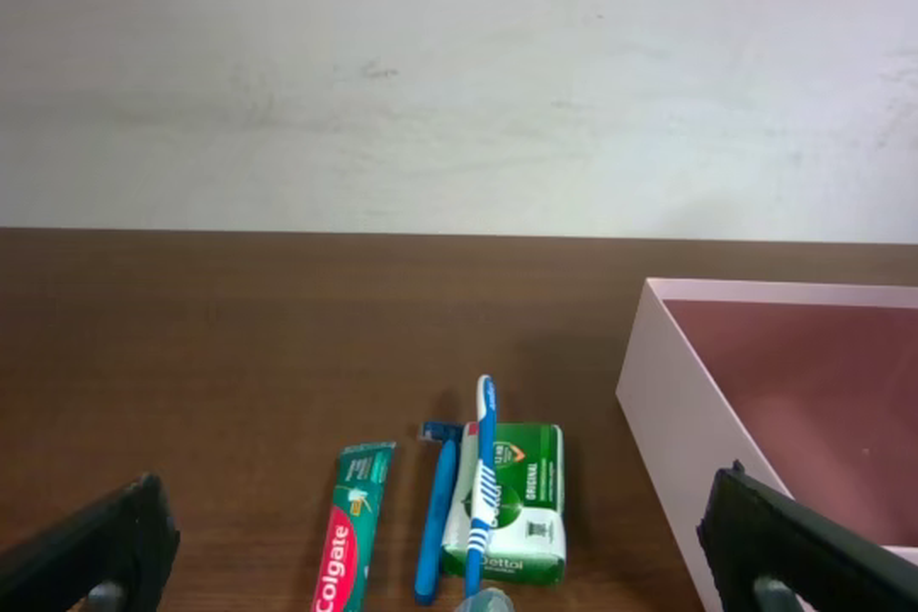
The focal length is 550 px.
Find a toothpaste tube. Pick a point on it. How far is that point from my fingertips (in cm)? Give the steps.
Where the fingertips would meet: pixel (437, 503), depth ≈ 9.5 cm
Toothpaste tube: pixel (364, 459), depth ≈ 31.1 cm
Forward = object depth - fingertip depth = 31.1 - 9.5 = 21.6 cm
Right of the fingertips ≈ -4.3 cm
Down from the fingertips ≈ 5.2 cm
Distance = √(forward² + right² + down²) = √(21.6² + (-4.3)² + 5.2²) = 22.6 cm
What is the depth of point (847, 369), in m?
0.37
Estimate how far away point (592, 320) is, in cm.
47.7
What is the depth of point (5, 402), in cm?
35.8
